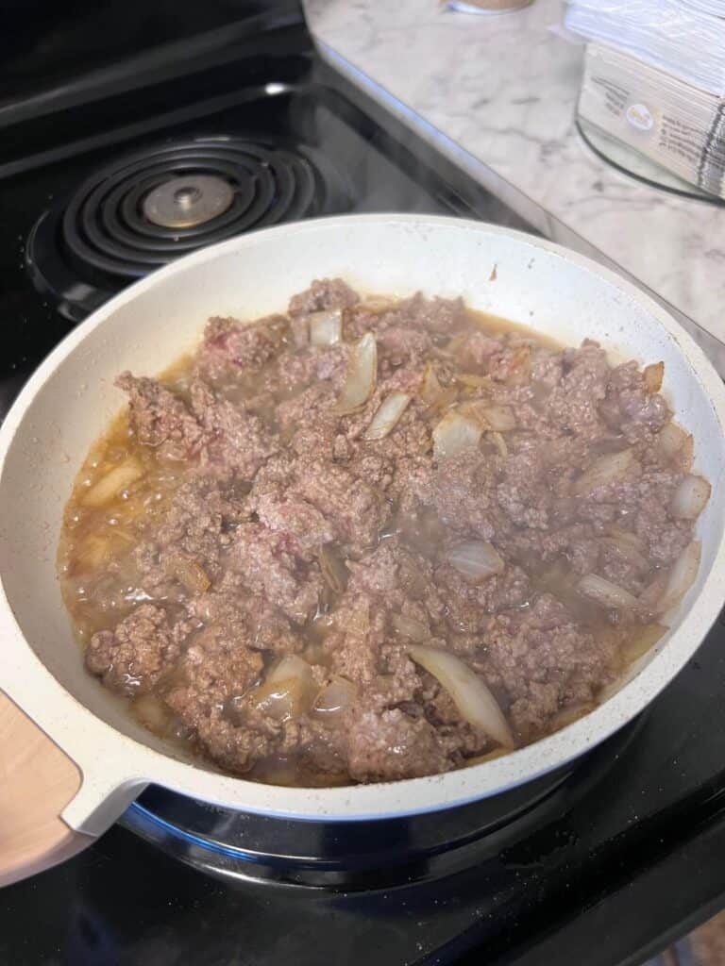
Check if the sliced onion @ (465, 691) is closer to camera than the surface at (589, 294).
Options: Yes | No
Yes

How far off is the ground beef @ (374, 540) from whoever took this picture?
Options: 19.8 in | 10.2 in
19.8 in

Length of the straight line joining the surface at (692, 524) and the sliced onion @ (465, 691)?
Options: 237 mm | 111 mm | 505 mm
111 mm

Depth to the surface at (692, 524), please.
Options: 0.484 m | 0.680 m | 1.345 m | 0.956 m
0.484 m

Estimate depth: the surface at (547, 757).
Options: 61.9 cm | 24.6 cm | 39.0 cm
39.0 cm

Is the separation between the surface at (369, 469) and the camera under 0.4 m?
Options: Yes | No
No

